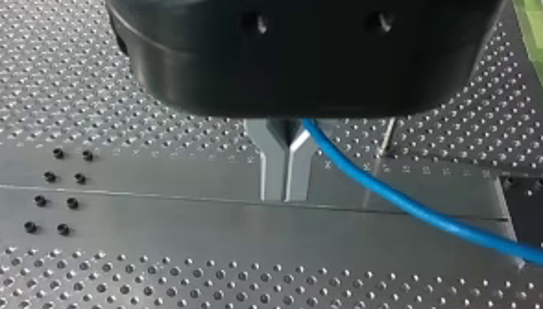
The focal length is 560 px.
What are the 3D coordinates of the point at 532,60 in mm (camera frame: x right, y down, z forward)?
(319, -115, 709)

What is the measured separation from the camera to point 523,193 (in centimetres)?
56.5

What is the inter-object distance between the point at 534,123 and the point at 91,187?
48.0 centimetres

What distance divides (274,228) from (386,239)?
10.5cm

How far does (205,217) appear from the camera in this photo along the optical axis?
0.527 meters

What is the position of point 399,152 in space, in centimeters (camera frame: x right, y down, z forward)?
(13.4, -0.2, 59.7)

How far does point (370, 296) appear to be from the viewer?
1.591 feet

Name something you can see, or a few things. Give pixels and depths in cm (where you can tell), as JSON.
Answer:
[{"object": "thin post", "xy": [388, 134], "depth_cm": 57.6}, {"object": "cable", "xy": [436, 224]}]

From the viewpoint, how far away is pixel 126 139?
1.922 ft

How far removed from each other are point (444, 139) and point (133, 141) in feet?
1.085

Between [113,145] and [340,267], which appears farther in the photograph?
[113,145]

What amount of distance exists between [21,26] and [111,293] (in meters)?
0.403

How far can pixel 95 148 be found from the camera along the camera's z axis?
575mm

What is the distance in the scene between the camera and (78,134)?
1.926ft

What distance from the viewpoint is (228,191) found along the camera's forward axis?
54.9 cm

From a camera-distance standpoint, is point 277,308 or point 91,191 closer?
point 277,308

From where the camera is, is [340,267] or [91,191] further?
[91,191]

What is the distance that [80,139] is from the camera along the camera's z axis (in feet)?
1.909
